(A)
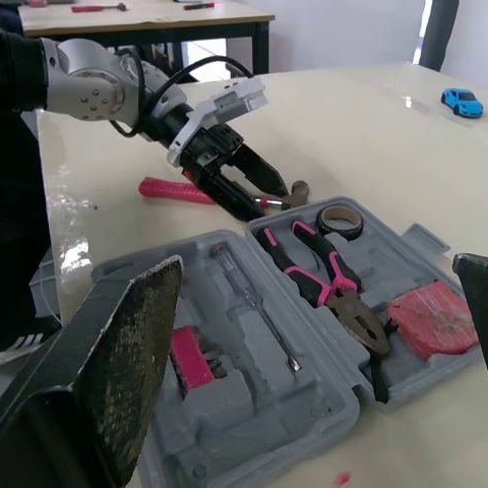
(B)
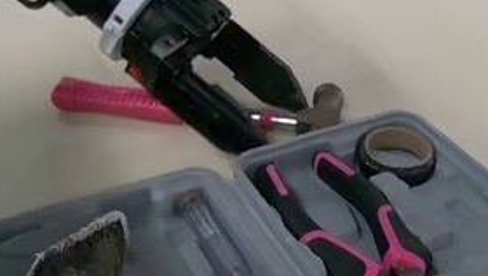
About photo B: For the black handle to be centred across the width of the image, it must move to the left.
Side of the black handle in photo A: right.
